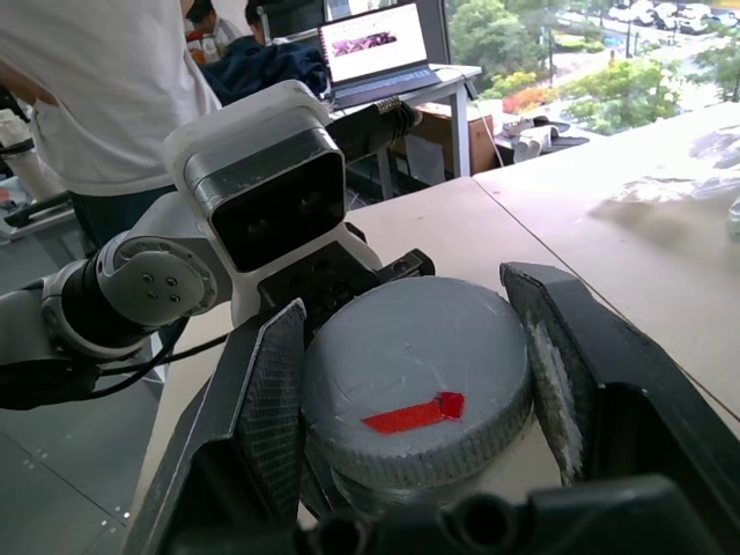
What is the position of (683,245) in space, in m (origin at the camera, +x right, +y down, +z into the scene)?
(0.303, -0.029, 0.426)

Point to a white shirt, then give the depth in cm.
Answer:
[103, 82], 98.6 cm

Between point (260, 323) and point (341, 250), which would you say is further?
point (341, 250)

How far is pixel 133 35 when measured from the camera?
977 mm

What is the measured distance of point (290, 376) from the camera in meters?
0.089

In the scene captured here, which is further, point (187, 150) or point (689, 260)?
point (689, 260)

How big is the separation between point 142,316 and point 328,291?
0.499ft

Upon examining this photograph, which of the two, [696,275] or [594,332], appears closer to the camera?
[594,332]

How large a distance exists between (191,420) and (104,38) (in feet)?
3.807

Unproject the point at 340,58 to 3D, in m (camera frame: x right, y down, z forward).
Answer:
(-0.078, -0.729, 1.516)

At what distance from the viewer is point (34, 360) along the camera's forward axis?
26.2cm

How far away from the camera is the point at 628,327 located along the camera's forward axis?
0.227ft

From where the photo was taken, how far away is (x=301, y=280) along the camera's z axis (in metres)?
0.161

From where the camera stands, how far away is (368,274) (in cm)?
16.4

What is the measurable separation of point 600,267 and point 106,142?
3.362 feet

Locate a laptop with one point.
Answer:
[377,46]

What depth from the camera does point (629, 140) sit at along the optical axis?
2.184ft

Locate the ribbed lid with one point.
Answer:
[417, 359]

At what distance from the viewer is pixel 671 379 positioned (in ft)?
0.204

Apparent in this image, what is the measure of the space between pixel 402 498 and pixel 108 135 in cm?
114.6
